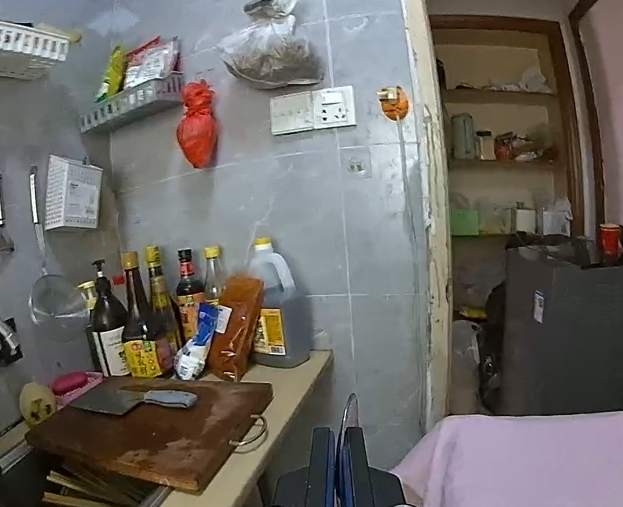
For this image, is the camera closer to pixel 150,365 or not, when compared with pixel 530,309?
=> yes
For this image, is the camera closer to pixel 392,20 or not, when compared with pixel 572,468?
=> no
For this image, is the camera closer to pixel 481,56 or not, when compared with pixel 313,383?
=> no
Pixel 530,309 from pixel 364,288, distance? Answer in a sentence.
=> That's roughly 74.8 cm.
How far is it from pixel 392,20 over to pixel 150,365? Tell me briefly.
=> Just about 85.0 cm.
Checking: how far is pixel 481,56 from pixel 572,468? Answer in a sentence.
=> The distance is about 211.8 cm.
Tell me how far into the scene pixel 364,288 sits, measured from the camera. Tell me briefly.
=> Maybe 78.8 cm.
